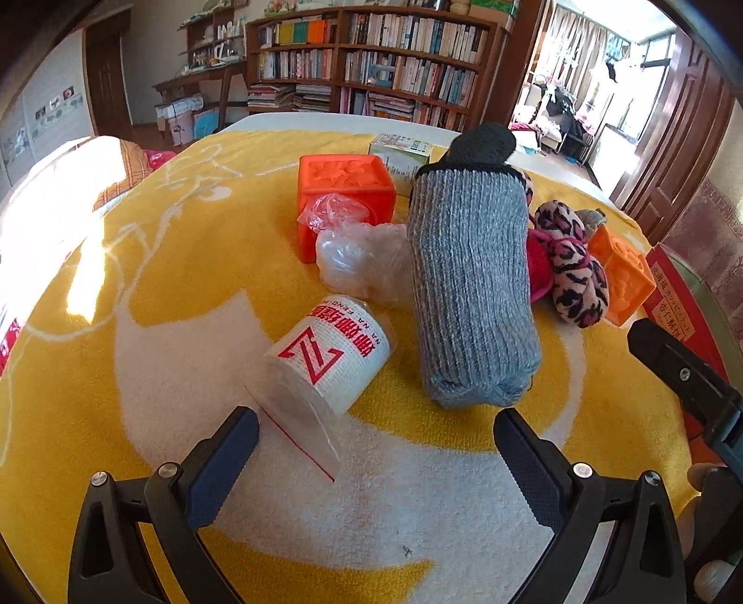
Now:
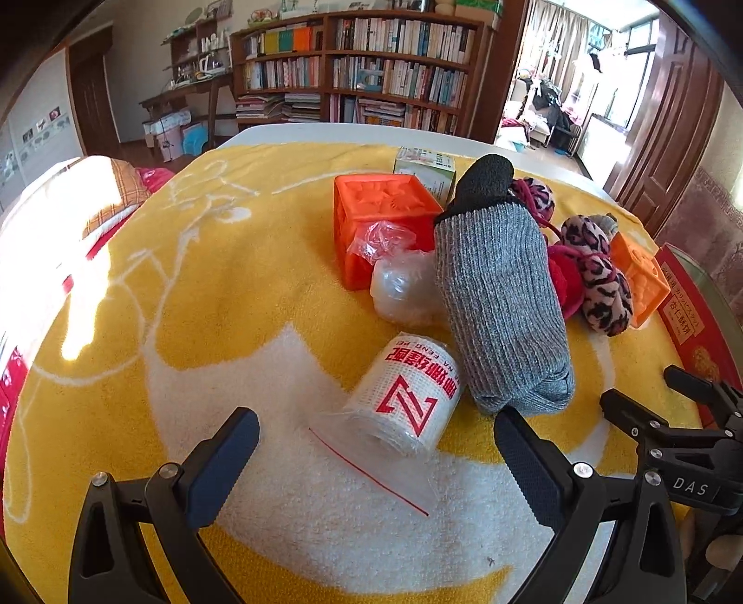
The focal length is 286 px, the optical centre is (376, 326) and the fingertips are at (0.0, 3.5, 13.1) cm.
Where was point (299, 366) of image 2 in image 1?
[244, 328]
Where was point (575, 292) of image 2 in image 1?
[543, 276]
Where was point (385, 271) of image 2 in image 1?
[325, 241]
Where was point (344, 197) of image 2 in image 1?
[303, 174]
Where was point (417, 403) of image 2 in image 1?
[319, 352]
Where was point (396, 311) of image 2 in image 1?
[334, 280]
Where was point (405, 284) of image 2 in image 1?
[344, 254]
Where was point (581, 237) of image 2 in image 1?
[553, 221]
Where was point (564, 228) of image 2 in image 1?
[538, 214]
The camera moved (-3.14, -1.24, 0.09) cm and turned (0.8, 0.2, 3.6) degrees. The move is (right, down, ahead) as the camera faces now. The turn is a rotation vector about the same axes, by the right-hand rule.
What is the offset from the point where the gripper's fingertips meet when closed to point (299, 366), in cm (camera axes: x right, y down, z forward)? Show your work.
Same point in image 1: (244, 328)
Lens distortion: too large to triangulate
Estimated depth ≈ 13.6 cm
Right of the camera ≈ -3.8 cm
Down from the camera ≈ 2.0 cm
From the fingertips = (right, down, depth) - fingertips = (-3.8, 2.0, 13.6) - (0.0, 3.5, 13.1) = (-3.8, -1.5, 0.5) cm
If I closed now, would that point be between the fingertips? maybe
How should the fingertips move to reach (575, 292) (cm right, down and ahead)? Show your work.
Same point in image 1: (543, 276)
Lens distortion: too large to triangulate
Estimated depth ≈ 15.5 cm
Right of the camera ≈ 13.2 cm
Down from the camera ≈ -2.3 cm
From the fingertips = (right, down, depth) - fingertips = (13.2, -2.3, 15.5) - (0.0, 3.5, 13.1) = (13.2, -5.8, 2.4) cm
If I closed now, would that point be between the fingertips? no
